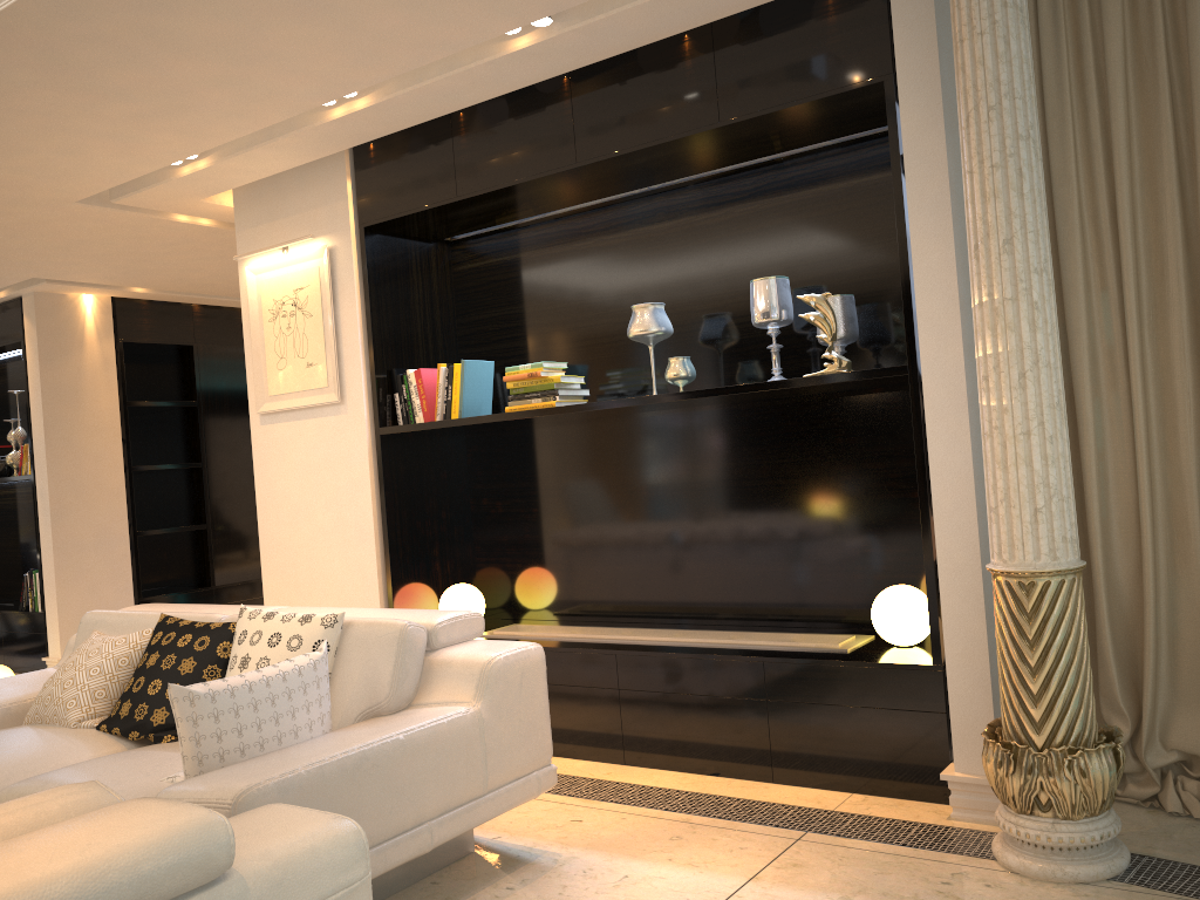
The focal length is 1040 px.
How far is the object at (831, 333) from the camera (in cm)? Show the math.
Opposite edges: (828, 292), (828, 374)
True size ≈ 28.3 cm
Size in pixels = 374 - 292 = 82 px
Depth = focal length × true size / size in pixels = 1040 × 28.3 / 82 = 358.9 cm
